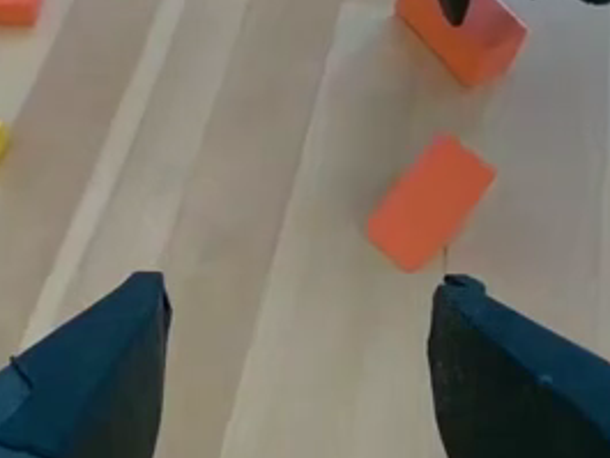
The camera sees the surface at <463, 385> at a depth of 93 mm.
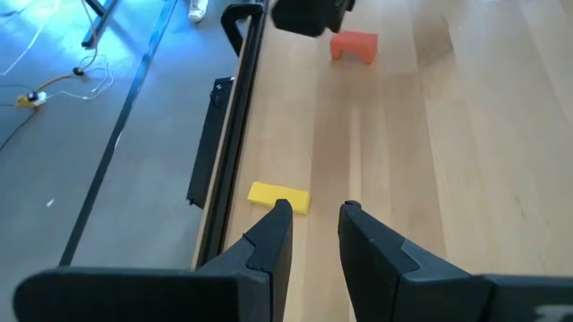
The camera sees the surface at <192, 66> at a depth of 1861 mm.
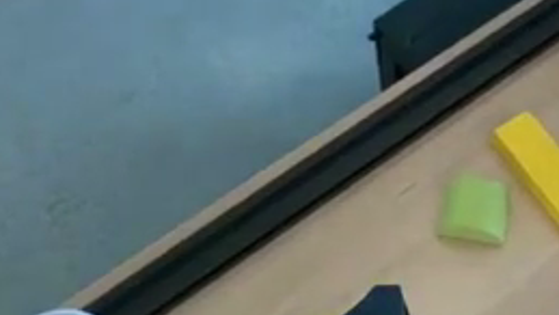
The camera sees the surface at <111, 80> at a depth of 1488 mm.
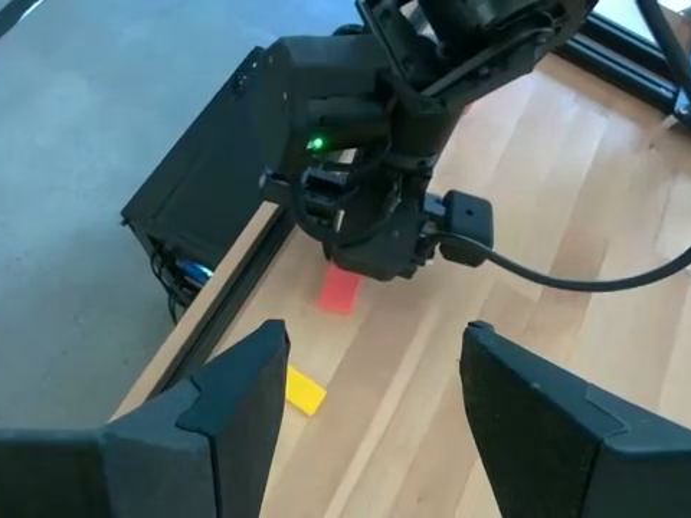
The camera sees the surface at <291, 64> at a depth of 255 mm.
